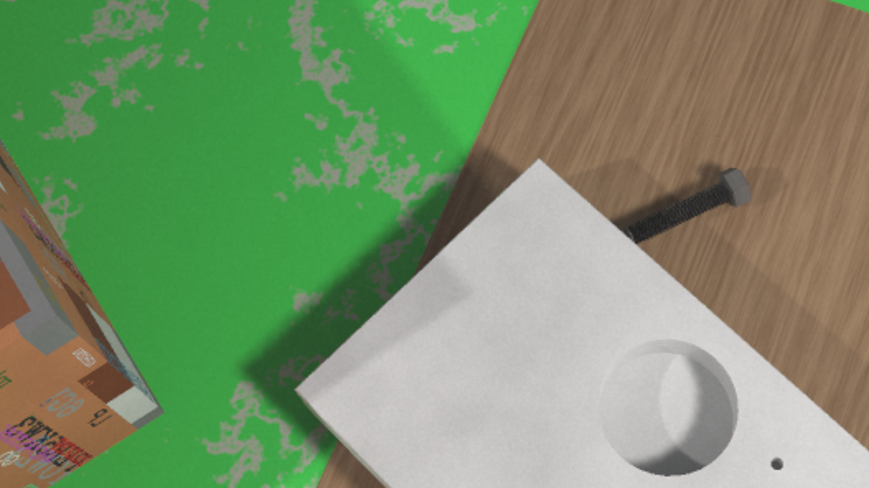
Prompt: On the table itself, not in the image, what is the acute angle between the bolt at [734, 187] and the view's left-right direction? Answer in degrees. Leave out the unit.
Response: 25

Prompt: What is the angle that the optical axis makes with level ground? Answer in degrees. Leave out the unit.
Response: 69

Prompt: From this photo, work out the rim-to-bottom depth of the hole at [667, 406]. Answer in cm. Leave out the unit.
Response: 1.6

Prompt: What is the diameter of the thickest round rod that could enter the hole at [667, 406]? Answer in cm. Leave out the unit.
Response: 4.6

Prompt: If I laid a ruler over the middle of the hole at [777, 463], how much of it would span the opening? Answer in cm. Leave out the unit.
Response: 0.4

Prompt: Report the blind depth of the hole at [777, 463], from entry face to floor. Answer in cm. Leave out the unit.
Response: 0.5

